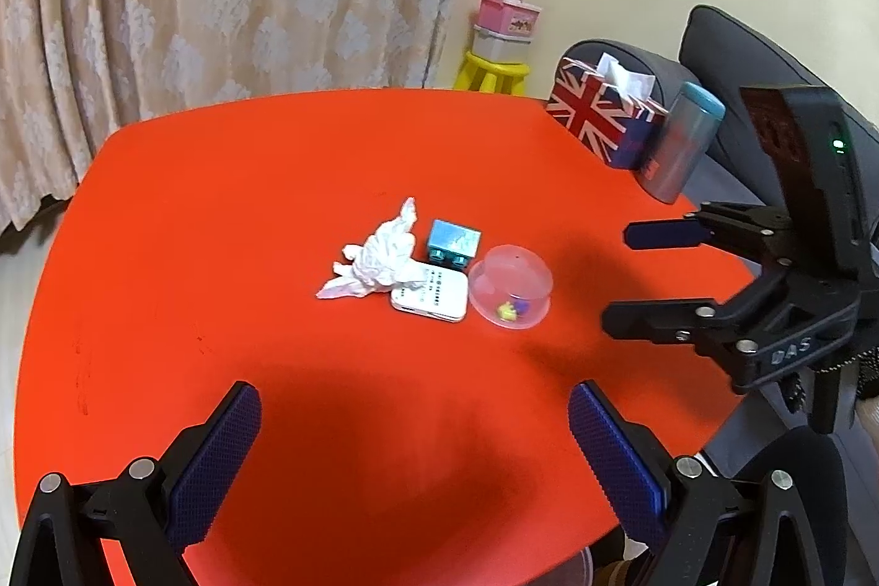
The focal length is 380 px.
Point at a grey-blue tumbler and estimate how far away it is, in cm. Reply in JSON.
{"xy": [684, 141], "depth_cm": 35.5}
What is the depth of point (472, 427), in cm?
19.4
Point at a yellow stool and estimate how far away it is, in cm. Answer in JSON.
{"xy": [491, 73], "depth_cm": 139.9}
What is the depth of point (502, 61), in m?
1.354
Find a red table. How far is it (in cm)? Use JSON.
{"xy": [225, 247], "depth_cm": 24.8}
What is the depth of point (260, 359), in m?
0.199
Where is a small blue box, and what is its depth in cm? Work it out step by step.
Location: (454, 242)
Edge pixels: (428, 239), (476, 252)
Apparent span = √((476 - 428)² + (252 - 239)²) = 50 px
Real span ≈ 3.2 cm
Distance = focal length × real span / apparent span = 380 × 3.2 / 50 = 24.3 cm
